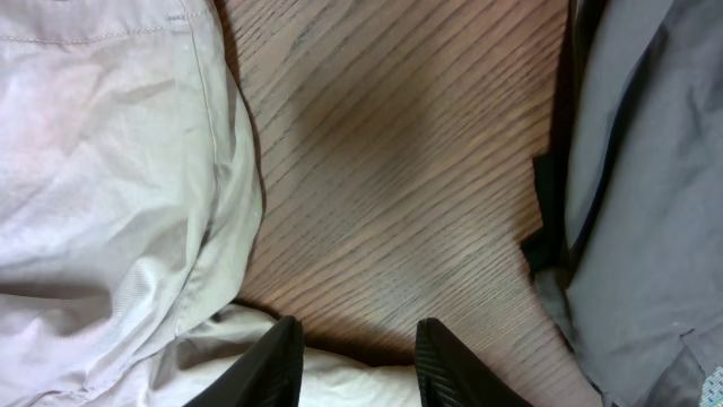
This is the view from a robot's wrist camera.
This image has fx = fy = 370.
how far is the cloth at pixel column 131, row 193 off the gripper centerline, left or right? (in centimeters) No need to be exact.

left: 15 centimeters

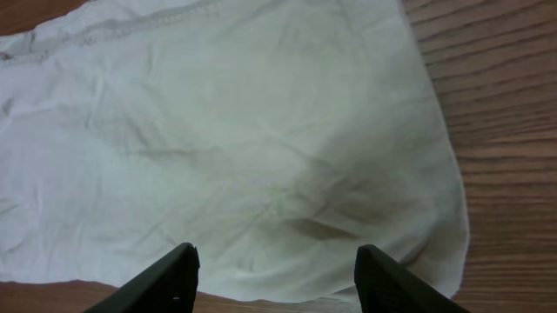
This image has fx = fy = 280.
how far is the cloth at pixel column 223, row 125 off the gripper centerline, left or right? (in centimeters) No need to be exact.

left: 5 centimeters

